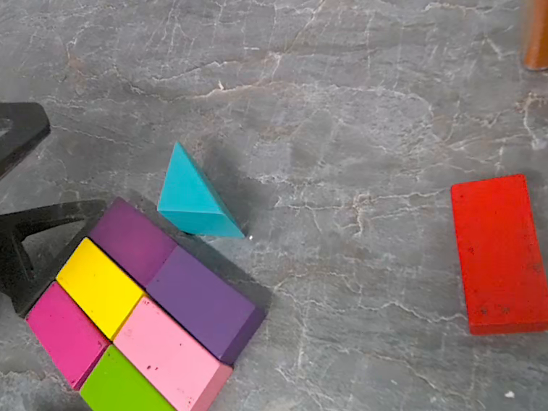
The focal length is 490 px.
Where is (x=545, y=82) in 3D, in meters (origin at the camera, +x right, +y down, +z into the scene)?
(0.128, -0.053, 0.244)

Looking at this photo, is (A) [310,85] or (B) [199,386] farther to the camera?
(A) [310,85]

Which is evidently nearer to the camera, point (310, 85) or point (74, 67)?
point (310, 85)

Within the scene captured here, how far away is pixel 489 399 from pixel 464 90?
0.463ft

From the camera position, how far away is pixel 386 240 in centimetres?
23.8

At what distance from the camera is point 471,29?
27.1cm

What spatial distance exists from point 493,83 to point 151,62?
0.23 metres

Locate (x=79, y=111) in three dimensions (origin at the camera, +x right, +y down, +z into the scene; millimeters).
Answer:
(-147, -65, 363)

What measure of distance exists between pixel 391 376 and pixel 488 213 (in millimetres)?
77

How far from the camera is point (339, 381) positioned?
0.709 ft

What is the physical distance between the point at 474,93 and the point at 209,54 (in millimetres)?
172

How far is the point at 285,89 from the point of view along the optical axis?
30.0cm

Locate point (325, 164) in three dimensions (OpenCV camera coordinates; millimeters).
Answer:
(27, -19, 267)

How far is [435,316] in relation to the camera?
8.47 inches

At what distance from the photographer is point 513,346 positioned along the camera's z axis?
200 mm

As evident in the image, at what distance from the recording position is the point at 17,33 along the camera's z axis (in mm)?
443

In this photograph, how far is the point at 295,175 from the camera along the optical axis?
27.1 centimetres

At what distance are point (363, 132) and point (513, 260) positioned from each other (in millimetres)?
100

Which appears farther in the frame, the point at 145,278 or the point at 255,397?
the point at 145,278

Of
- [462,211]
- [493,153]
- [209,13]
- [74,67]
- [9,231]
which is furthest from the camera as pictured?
[74,67]

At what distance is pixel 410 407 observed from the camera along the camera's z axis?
20.2cm

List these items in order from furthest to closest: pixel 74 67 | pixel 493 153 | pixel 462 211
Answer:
pixel 74 67
pixel 493 153
pixel 462 211
